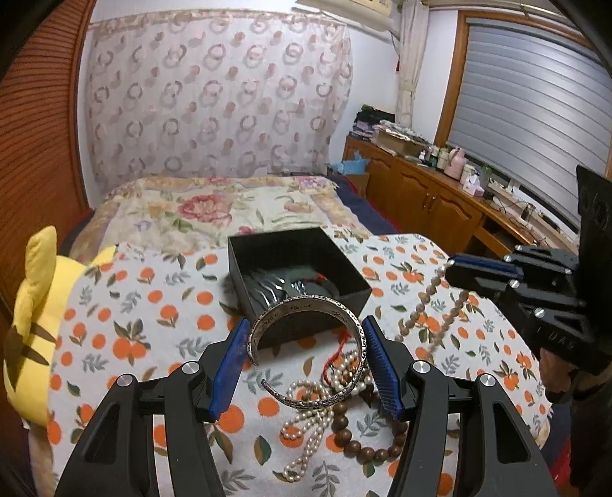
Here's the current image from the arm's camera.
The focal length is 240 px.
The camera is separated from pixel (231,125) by 171 cm.
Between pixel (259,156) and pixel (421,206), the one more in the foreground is pixel (421,206).
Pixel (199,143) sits 169 cm from the camera.
